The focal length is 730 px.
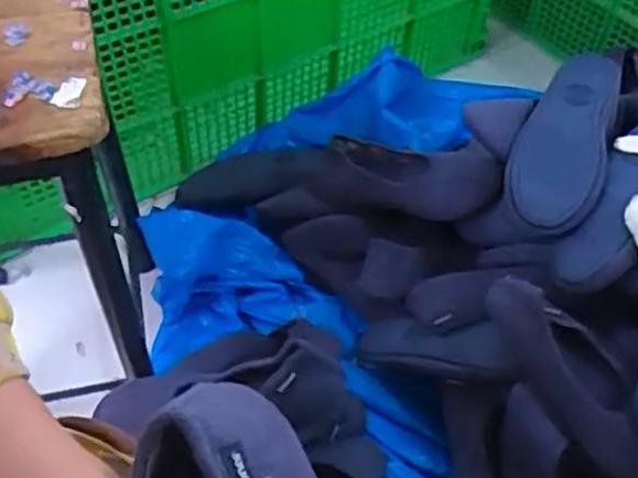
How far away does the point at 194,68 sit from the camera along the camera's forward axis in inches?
41.71

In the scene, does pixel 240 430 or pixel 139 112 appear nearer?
pixel 240 430

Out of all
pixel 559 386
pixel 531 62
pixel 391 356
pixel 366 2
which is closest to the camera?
pixel 559 386

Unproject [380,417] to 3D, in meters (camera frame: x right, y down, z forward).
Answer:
(0.079, 0.229, 0.934)

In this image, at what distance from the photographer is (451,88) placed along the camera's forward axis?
1.34 metres

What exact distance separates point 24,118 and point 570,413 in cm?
58.5

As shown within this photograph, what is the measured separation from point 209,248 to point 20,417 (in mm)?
732

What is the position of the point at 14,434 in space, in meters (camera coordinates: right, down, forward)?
(-0.109, 0.070, 0.262)

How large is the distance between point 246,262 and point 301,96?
378 mm

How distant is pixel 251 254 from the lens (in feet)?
3.39

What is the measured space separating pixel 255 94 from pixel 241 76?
55 millimetres

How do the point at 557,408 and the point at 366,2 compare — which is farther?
the point at 366,2

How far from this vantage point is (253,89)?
3.794 ft

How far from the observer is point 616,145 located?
82.9cm

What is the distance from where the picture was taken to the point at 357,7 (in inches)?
45.98

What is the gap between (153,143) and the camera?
111.8 centimetres

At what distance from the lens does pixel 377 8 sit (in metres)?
1.20

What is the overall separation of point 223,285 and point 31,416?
2.450ft

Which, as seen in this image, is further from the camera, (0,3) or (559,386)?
(559,386)

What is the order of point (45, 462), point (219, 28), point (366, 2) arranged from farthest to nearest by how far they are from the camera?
point (366, 2)
point (219, 28)
point (45, 462)

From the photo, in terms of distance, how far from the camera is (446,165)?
0.95 meters

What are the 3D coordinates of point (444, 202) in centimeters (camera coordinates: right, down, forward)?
(16.0, -4.7, 92.8)

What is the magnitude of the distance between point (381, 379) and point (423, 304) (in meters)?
0.13
